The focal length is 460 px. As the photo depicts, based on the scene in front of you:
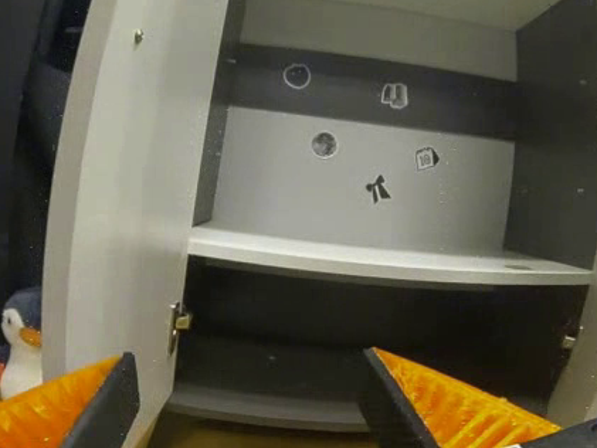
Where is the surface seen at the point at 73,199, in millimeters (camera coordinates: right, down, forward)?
(-93, -9, 171)

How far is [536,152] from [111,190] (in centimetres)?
60.6

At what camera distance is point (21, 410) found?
99mm

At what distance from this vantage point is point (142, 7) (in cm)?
19.8

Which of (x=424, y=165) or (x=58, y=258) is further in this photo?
(x=424, y=165)

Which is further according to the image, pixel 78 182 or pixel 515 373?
pixel 515 373

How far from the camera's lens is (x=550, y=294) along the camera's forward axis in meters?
0.509

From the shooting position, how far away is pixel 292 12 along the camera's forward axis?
0.647m

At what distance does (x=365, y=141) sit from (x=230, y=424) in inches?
19.94

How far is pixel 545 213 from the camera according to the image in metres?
0.569

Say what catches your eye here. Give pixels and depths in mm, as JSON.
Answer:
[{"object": "penguin toy", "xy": [19, 340], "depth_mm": 481}]

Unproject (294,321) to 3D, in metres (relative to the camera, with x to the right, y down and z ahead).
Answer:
(-0.004, 0.165, 0.662)

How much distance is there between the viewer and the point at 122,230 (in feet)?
0.763

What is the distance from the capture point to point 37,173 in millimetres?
862

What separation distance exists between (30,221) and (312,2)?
2.547 feet

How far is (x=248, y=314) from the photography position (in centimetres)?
65.9

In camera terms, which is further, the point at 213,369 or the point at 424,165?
the point at 424,165

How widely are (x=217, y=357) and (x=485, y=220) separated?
18.62 inches
